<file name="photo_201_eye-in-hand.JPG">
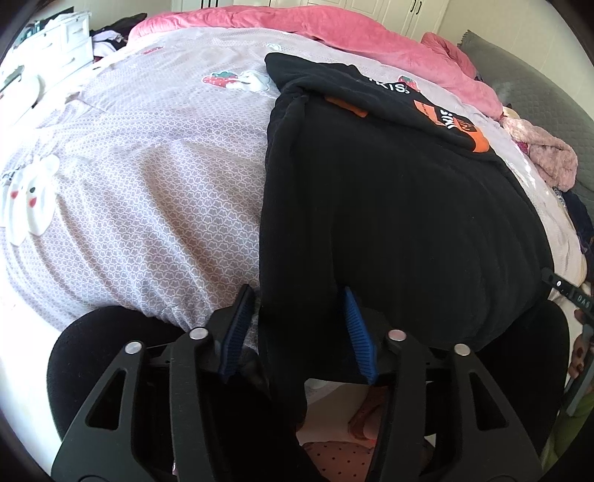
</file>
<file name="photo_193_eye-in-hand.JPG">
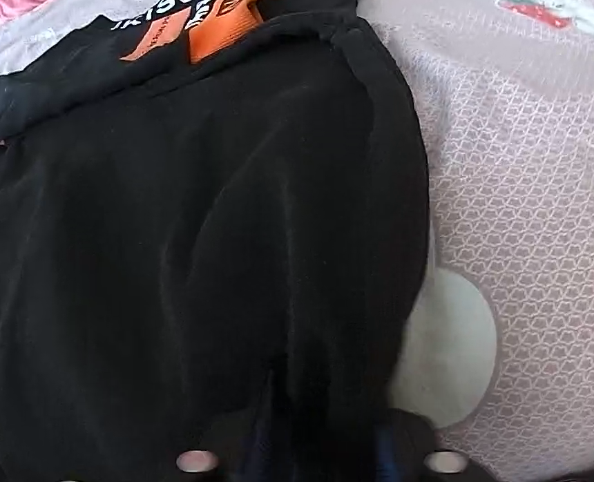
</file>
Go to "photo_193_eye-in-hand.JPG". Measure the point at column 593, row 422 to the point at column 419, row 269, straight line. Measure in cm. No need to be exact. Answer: 7 cm.
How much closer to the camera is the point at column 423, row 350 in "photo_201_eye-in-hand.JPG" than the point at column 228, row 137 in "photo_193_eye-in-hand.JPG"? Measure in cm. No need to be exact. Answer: 10 cm.
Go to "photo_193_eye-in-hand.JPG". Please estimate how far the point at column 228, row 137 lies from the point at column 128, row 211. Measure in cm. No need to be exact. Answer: 5 cm.
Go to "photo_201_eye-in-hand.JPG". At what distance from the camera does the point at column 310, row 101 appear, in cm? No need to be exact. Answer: 18 cm.
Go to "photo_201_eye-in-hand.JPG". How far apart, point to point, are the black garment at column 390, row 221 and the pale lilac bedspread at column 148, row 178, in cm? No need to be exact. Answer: 15 cm.
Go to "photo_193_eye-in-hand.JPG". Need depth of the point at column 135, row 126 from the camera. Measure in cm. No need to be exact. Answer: 20 cm.
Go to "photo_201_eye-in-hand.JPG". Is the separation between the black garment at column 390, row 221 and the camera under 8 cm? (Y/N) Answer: N.
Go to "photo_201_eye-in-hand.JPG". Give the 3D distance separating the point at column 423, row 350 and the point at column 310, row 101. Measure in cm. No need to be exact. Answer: 20 cm.
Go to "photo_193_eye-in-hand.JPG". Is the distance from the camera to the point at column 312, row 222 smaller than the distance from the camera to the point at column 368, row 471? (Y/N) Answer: N.
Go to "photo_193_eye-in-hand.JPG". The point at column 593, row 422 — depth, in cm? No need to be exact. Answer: 9 cm.
